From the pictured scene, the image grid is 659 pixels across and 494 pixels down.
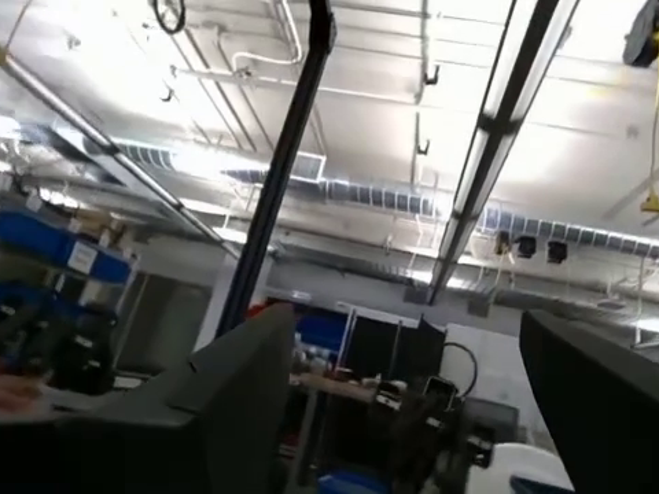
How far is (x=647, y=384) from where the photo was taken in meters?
0.064

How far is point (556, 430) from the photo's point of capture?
3.39 inches

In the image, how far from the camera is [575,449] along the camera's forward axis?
7.9 cm

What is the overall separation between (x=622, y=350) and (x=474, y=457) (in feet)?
1.955

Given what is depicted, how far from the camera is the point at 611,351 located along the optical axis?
7.5 cm

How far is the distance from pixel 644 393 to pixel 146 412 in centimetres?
7.1

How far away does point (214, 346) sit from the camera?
8.0cm

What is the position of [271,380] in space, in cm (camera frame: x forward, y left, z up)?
(8.7, 1.1, -2.6)

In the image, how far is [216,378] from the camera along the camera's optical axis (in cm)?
7.0

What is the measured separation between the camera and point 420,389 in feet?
2.266

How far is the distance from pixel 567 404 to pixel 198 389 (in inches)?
2.65

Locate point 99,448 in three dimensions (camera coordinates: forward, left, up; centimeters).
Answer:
(4.1, 2.0, -1.8)

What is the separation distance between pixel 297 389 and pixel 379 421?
2325 millimetres

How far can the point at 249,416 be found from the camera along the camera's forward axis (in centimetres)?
7.7

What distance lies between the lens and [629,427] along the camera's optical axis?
0.065m

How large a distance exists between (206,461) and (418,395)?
1.909 feet

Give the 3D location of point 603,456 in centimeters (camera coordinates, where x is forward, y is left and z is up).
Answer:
(7.1, -4.7, -3.6)
